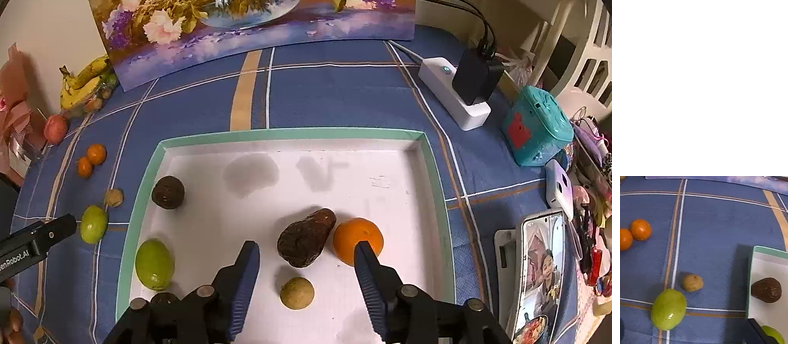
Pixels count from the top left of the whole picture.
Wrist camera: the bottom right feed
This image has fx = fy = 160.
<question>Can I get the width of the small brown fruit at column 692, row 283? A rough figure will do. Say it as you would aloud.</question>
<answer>three centimetres</answer>
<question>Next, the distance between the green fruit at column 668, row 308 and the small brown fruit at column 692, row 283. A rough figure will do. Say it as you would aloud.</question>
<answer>five centimetres</answer>
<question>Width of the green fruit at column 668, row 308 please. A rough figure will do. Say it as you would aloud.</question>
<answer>four centimetres</answer>
